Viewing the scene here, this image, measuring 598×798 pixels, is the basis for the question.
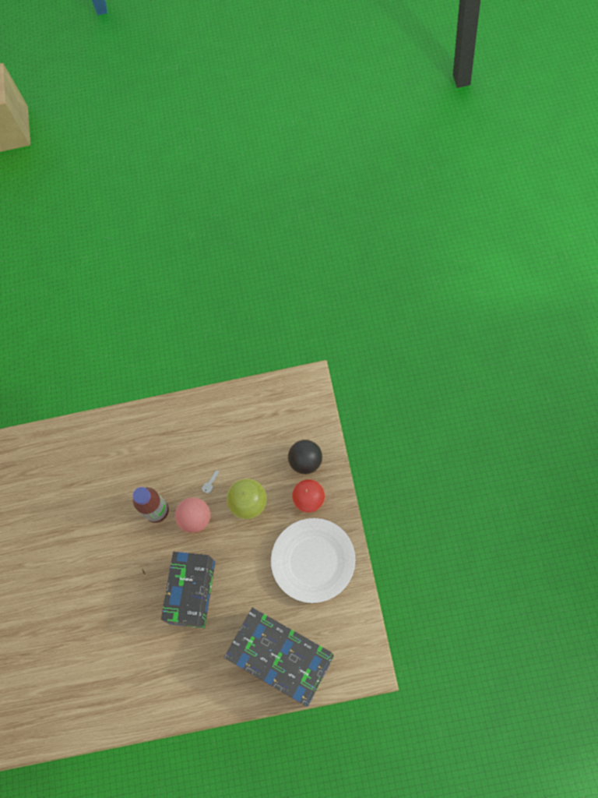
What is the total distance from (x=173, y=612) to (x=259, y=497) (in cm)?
25.9

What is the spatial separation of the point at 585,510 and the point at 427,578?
0.457 meters

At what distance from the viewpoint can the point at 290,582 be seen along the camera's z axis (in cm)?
155.9

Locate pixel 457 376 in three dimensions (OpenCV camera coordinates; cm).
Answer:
(45.4, -6.6, 241.0)

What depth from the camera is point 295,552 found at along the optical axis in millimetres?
1587

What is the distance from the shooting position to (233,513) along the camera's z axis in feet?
5.241

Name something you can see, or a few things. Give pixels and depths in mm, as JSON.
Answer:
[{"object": "box", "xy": [188, 590], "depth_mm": 1521}, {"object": "plate", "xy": [313, 560], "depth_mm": 1578}]

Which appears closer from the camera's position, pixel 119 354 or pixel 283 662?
pixel 283 662

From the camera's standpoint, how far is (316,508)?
1584 mm

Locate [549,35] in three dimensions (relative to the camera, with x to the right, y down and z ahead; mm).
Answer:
(847, -1229, 2847)

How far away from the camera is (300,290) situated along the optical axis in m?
2.569

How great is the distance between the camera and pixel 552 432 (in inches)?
91.27

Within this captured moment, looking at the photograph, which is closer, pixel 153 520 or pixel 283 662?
pixel 283 662

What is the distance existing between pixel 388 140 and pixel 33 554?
1.787 m

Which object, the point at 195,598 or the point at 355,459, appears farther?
the point at 355,459

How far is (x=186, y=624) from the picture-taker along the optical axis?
60.18 inches

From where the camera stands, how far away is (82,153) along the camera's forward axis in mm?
2857

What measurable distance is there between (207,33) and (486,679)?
92.04 inches
